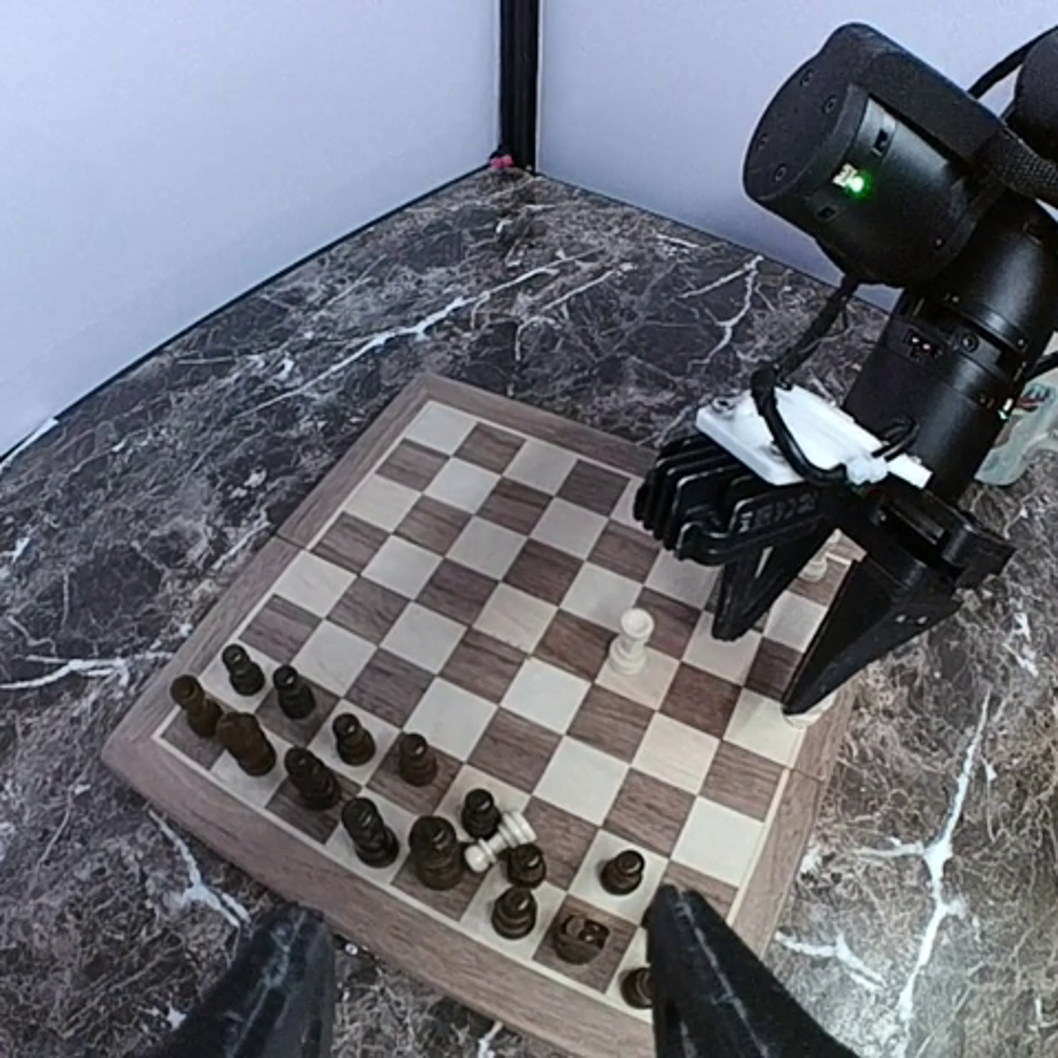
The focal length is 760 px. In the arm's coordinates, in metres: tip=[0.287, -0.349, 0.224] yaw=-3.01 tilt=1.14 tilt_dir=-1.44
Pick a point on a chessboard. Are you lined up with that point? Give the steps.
Chessboard: pixel (446, 589)
Spot straight below the gripper: (494, 1025)
Error right in the image ~ -0.019 m
Error up in the image ~ 0.193 m
Image right, in the arm's axes = (cos(yaw), sin(yaw)) = (cos(-3.01), sin(-3.01)) = (-0.991, -0.131)
Image up, in the arm's axes = (-sin(yaw), cos(yaw)) = (0.131, -0.991)
Move = error right * image right + error up * image up = -0.019 * (-0.991, -0.131) + 0.193 * (0.131, -0.991) = (0.044, -0.189) m
New position = tip + move = (0.287, -0.349) + (0.044, -0.189) = (0.331, -0.538) m
Length of the move = sqrt(0.044**2 + (-0.189)**2) = 0.194 m
Lined up (within 0.02 m)? 0.194 >= 0.02, so no
